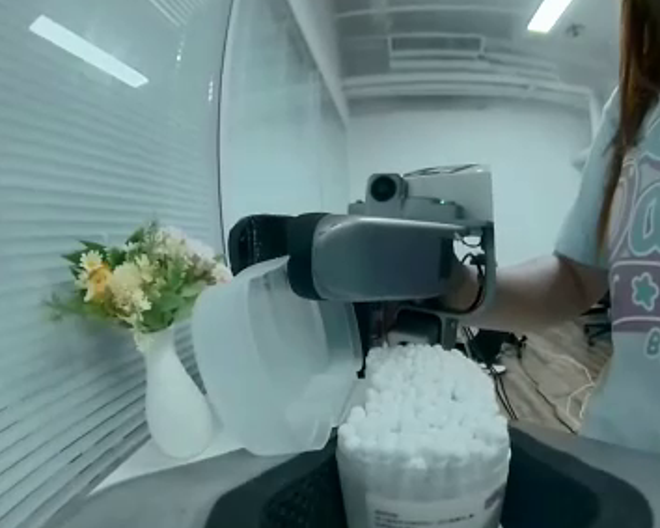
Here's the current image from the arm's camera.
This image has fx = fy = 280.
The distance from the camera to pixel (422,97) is 2.75 m.
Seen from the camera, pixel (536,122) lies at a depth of 2.48 m.
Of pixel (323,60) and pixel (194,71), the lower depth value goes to pixel (194,71).
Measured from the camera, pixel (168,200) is 0.61 m away.
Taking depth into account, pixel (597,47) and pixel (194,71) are 3.51 m apart.
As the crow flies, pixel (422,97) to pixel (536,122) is 1.35 m.
